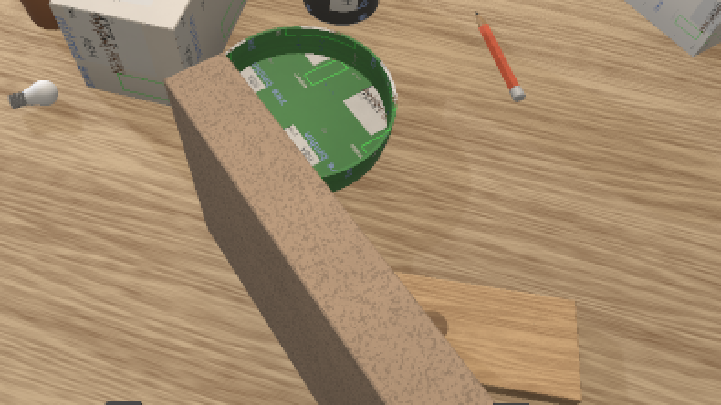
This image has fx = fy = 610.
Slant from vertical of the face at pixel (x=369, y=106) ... 90 deg
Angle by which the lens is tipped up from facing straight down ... 29 deg
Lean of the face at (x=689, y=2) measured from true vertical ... 0 deg
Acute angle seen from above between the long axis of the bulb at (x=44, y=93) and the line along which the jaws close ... 22 deg
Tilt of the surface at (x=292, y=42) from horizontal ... 84 deg
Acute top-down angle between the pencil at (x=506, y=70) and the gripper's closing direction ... 77 deg
